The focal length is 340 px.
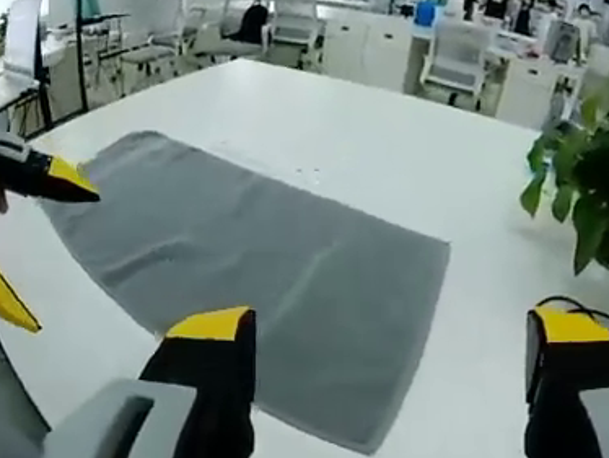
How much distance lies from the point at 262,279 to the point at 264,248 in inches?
2.20

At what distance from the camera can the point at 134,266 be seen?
44.0 centimetres

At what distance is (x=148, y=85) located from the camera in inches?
121.18

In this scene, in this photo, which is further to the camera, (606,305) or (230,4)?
(230,4)

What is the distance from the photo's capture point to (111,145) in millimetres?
692

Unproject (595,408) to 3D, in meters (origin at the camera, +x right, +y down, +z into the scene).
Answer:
(0.058, 0.044, 0.048)

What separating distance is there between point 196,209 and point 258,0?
2.88 m

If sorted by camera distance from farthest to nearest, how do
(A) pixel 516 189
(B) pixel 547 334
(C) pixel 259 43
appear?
1. (C) pixel 259 43
2. (A) pixel 516 189
3. (B) pixel 547 334

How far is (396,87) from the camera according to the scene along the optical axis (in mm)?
2588

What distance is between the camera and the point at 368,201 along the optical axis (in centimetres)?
57.8

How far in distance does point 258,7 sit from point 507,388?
308.6 cm

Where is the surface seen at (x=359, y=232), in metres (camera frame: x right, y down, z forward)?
(0.082, 0.005, 0.516)

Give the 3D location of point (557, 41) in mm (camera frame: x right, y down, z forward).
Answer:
(2292, -1670, 2184)

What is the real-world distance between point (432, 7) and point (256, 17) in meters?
1.73

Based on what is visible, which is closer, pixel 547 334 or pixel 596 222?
pixel 547 334

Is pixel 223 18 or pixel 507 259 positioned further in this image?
pixel 223 18

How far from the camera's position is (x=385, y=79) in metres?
2.60

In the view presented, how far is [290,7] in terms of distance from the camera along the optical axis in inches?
103.03

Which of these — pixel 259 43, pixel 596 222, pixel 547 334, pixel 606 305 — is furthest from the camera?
pixel 259 43

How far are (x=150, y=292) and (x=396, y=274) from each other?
0.33 m

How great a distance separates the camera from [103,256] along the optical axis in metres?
0.45

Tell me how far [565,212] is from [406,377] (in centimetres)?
31.0

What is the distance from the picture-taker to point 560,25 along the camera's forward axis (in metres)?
2.12
